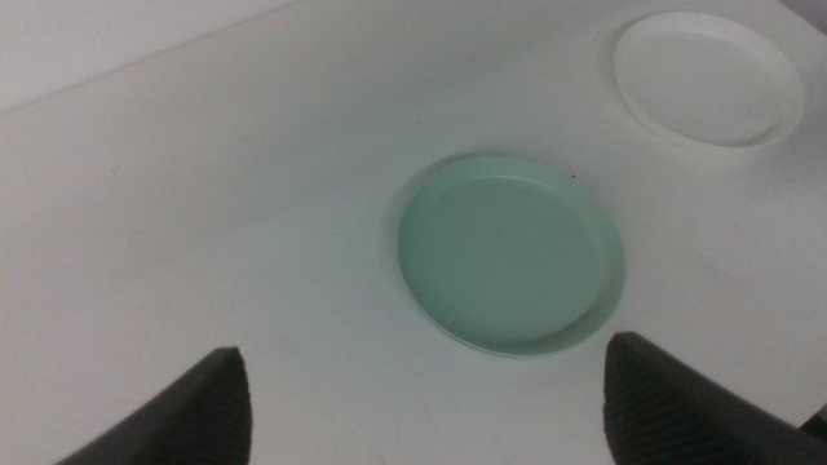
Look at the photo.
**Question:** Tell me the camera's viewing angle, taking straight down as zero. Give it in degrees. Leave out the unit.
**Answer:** 32

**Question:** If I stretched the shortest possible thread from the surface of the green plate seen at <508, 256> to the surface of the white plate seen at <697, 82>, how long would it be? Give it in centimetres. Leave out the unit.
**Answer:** 10.2

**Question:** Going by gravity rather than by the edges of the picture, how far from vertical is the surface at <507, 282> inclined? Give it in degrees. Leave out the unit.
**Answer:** 89

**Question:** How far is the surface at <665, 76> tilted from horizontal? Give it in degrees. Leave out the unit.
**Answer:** 0

